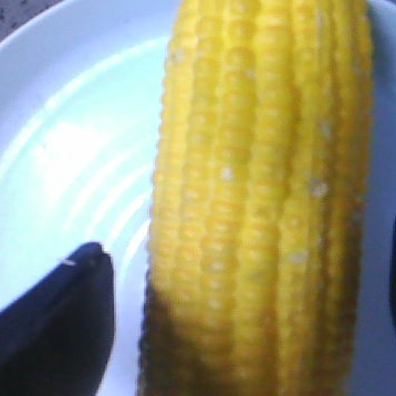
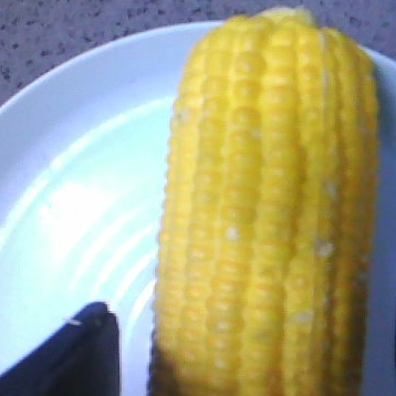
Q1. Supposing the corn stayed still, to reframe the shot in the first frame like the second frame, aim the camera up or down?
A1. Up

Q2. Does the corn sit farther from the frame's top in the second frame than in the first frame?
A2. Yes

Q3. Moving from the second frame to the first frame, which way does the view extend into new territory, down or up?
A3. Down

